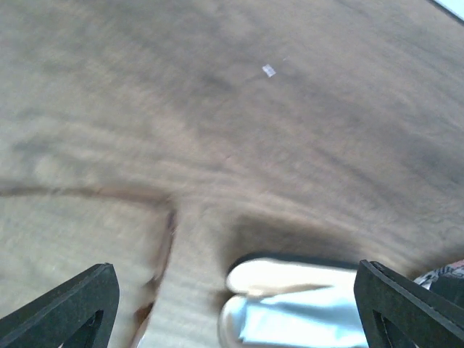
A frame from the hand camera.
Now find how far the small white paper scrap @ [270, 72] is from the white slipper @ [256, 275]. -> about 21.7 centimetres
